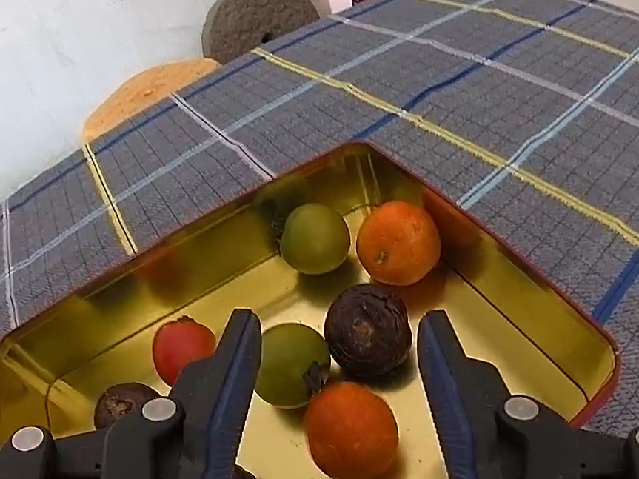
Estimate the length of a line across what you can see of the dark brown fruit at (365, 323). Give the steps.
True span ≈ 4.0 cm
Opposite edges: (358, 285), (376, 376)
Span in the image = √((376 − 358)² + (376 − 285)²) = 93 px
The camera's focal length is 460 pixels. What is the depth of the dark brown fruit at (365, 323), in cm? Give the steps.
Distance = focal length × true span ÷ span in the image = 460 × 4.0 ÷ 93 = 19.8 cm
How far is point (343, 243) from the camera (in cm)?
22.6
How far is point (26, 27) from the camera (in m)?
1.166
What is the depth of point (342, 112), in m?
0.359
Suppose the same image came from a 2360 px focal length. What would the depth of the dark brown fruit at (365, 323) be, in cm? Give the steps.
Distance = focal length × true span ÷ span in the image = 2360 × 4.0 ÷ 93 = 101.5 cm
